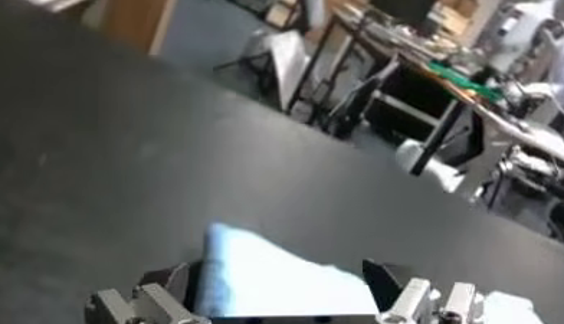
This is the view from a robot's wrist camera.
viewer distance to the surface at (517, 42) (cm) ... 266.1
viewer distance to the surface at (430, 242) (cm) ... 50.0
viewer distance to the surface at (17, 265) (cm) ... 23.4
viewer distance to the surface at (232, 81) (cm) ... 332.6
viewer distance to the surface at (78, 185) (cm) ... 30.9
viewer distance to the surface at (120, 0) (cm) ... 105.7
